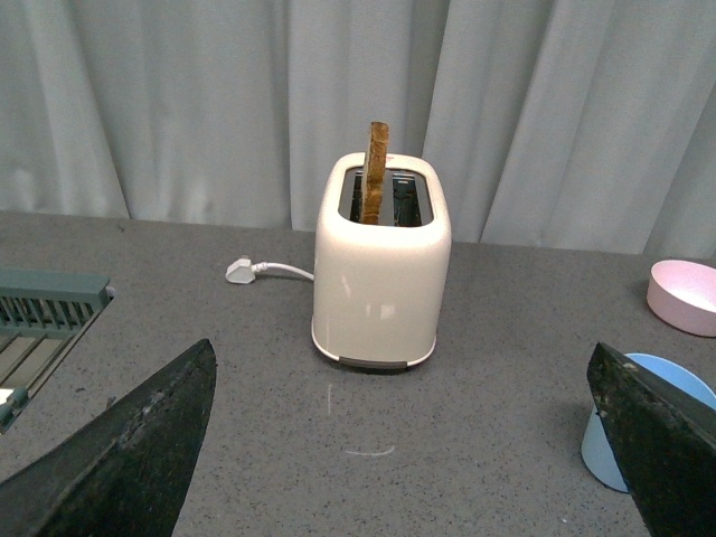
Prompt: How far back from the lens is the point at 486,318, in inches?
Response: 22 inches

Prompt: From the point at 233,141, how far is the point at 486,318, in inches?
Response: 17 inches

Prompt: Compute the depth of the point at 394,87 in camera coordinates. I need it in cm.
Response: 61 centimeters

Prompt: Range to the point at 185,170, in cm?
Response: 70 centimeters

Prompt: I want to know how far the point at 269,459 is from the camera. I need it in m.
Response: 0.38 meters

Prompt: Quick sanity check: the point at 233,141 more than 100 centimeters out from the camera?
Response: No

